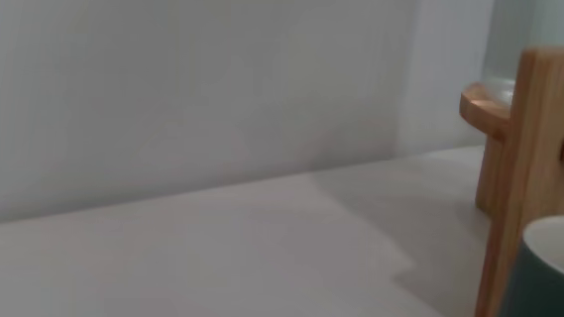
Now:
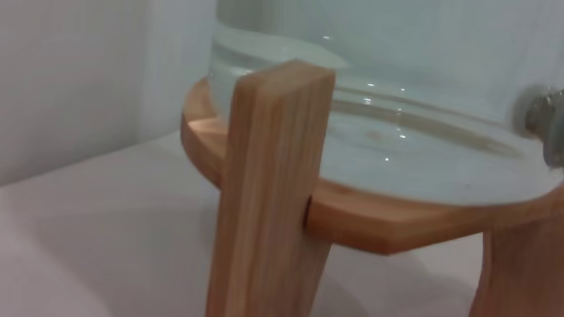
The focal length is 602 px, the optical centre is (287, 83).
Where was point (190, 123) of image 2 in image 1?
[472, 101]
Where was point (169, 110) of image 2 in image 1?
[419, 137]
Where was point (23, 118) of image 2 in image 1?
[323, 126]
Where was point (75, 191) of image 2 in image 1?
[359, 180]
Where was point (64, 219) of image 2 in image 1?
[355, 194]
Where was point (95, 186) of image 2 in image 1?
[372, 179]
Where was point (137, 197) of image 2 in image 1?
[404, 189]
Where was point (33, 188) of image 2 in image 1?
[329, 175]
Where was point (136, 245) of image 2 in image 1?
[409, 215]
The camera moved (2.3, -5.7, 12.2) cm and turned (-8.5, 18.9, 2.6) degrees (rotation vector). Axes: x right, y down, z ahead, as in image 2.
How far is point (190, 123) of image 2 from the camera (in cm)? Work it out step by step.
In image 1: (472, 101)
Lens distortion: small
Corrected for the turn = (472, 101) rotated by (8.5, -18.9, -2.6) degrees = (267, 8)
Shift in y = 8 - 123 = -115 px
Pixels from centre = 8 - 83 = -75 px
Depth = (focal length × move down - pixels from centre × move ahead) / shift = (602 × (-5.7) - (-75) × 12.2) / (-115) = (-3431.4 - (-915)) / (-115) = -2516.4 / (-115) = 21.9 cm
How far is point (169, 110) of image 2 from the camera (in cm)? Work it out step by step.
In image 1: (419, 137)
Lens distortion: small
Corrected for the turn = (419, 137) rotated by (8.5, -18.9, -2.6) degrees = (218, 45)
Shift in y = 45 - 110 = -65 px
Pixels from centre = 45 - 83 = -38 px
Depth = (focal length × move down - pixels from centre × move ahead) / shift = (602 × (-5.7) - (-38) × 12.2) / (-65) = (-3431.4 - (-463.6)) / (-65) = -2967.8 / (-65) = 45.7 cm
